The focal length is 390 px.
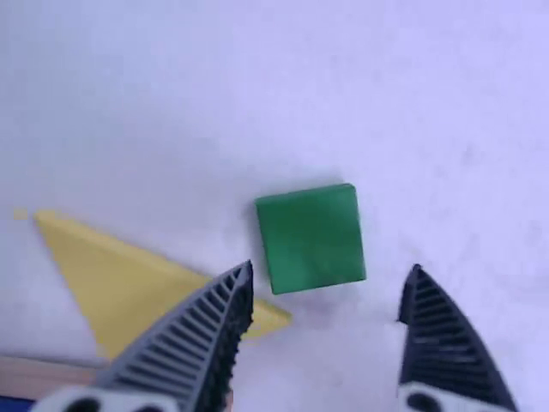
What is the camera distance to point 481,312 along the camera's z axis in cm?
16.2

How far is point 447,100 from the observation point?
0.460 feet

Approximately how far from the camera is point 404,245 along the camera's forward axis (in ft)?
0.504

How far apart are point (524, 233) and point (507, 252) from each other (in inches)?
0.40

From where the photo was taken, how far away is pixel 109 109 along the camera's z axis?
0.133 metres

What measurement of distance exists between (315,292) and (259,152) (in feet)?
0.197

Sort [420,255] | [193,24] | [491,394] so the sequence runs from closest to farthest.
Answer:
[491,394]
[193,24]
[420,255]

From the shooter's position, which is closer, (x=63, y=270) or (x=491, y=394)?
(x=491, y=394)

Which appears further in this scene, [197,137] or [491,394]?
[197,137]

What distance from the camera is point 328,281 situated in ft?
0.478

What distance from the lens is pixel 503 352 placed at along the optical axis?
0.166 m

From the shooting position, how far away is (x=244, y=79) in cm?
13.5

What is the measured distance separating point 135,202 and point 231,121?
45 millimetres

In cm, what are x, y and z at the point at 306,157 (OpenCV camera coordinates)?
(1.5, -1.6, 14.1)

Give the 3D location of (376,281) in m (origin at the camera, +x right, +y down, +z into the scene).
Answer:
(0.044, 0.032, 0.156)

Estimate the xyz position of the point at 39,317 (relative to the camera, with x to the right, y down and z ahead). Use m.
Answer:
(-0.088, 0.045, 0.152)

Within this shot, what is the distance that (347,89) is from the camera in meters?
0.137

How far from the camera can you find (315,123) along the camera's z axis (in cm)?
13.9

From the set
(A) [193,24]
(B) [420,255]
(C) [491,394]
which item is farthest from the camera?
(B) [420,255]

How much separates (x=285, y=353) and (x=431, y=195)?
0.085m

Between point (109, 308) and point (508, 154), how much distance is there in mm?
161

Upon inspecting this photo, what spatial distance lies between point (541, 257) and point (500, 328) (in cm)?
3.4

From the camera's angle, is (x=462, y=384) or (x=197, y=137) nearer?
(x=462, y=384)
